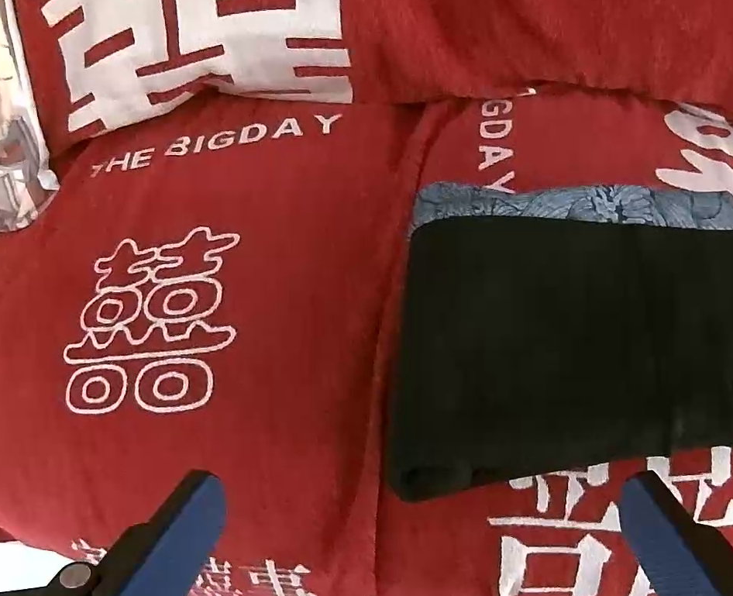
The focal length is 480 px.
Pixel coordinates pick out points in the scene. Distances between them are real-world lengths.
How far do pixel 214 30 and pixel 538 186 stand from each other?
1.137 feet

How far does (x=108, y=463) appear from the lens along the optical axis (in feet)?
1.226

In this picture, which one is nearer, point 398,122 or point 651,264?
point 651,264

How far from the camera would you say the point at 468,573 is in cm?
31.3

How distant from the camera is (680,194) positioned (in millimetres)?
301

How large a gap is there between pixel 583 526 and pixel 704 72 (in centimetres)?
44.6

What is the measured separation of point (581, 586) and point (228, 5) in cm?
58.9

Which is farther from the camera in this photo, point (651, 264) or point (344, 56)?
point (344, 56)

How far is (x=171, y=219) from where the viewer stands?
0.452 metres

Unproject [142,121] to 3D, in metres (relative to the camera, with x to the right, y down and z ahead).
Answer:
(-0.277, -0.218, 0.513)

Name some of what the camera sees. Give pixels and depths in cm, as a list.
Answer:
- pants (573, 342): 27.7 cm

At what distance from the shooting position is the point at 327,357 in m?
0.386

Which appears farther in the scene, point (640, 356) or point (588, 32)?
point (588, 32)

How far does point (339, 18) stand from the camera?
385mm

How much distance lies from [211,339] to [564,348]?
28.1 centimetres

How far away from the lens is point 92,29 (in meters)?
0.400

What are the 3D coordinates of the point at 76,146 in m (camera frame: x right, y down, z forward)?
(-0.375, -0.198, 0.511)

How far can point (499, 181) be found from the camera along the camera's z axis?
0.423m
